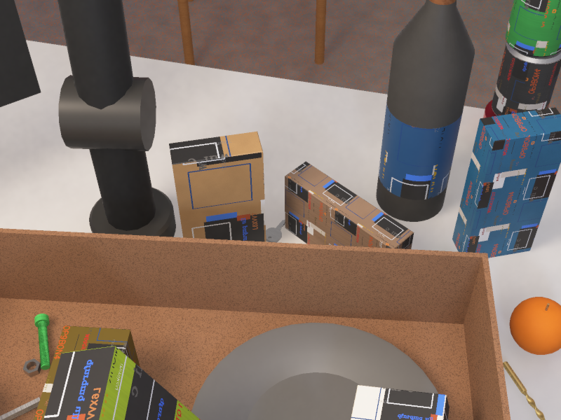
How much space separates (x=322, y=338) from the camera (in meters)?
0.845

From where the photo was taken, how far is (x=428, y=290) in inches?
32.80

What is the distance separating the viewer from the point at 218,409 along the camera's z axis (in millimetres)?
789

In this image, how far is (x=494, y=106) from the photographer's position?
1.067 m

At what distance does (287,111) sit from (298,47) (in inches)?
49.62

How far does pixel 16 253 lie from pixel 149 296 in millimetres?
152

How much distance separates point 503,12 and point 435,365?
1.894 metres

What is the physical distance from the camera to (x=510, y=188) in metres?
0.856

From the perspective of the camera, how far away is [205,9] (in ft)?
8.196

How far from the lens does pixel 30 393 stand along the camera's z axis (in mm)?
818

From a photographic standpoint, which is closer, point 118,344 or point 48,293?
point 118,344

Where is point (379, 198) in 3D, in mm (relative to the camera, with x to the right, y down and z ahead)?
(127, -15, 996)

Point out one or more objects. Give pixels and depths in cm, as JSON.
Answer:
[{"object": "nut", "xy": [31, 364], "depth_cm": 83.7}, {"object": "can", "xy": [524, 82], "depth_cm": 100.2}, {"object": "box", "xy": [336, 214], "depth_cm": 87.5}, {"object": "key", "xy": [274, 233], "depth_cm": 96.8}]

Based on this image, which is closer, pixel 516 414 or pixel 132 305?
pixel 516 414

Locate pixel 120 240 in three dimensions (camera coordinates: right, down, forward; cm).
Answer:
(-16.7, 3.2, 81.2)

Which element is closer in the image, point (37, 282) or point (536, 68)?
point (37, 282)

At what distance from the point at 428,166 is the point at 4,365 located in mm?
527

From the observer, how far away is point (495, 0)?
2.520 meters
